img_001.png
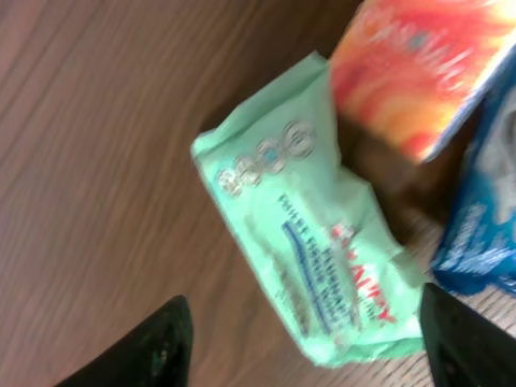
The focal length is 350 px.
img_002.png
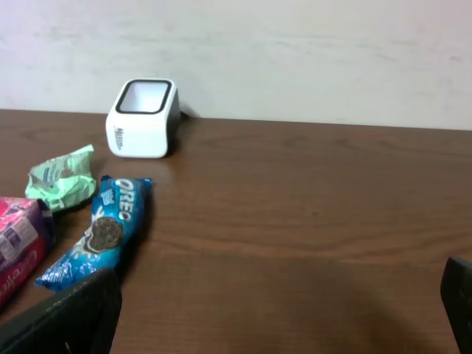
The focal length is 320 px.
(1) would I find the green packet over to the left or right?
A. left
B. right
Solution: A
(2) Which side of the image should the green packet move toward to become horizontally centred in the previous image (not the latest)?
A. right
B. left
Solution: B
